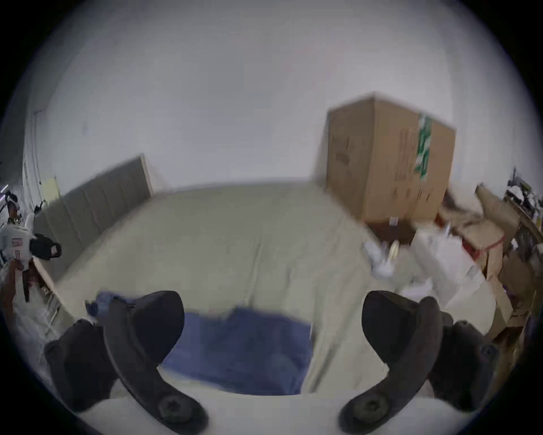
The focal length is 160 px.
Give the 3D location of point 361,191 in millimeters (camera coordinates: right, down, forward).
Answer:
(368, -107, 585)

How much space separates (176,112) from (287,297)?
1.341 m

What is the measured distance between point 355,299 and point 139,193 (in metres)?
1.533

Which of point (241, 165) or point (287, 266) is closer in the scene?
point (287, 266)

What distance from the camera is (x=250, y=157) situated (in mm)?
1079

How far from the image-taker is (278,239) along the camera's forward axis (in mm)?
537

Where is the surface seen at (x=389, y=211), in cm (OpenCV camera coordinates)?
(50.6, -2.9, 57.3)

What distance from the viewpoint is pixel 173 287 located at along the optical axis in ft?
1.205

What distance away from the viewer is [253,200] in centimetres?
80.1

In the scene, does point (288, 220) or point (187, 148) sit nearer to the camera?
point (288, 220)

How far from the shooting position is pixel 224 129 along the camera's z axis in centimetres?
97.9

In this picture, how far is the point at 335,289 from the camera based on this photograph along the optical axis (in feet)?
1.175

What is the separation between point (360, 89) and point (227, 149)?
1045 millimetres

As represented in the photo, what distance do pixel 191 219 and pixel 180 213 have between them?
12.2 centimetres

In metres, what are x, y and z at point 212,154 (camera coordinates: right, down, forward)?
(-0.431, -0.464, 1.073)

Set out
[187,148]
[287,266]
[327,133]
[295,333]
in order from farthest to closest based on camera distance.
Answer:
[187,148], [327,133], [287,266], [295,333]

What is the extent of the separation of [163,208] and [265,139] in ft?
2.596

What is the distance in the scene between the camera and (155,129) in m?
0.952

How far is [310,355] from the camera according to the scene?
226 mm

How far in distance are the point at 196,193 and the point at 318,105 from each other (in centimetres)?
98.2

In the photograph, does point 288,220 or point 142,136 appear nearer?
point 288,220

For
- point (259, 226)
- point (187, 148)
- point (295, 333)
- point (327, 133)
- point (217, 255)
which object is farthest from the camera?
point (187, 148)

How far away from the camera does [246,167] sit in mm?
1116
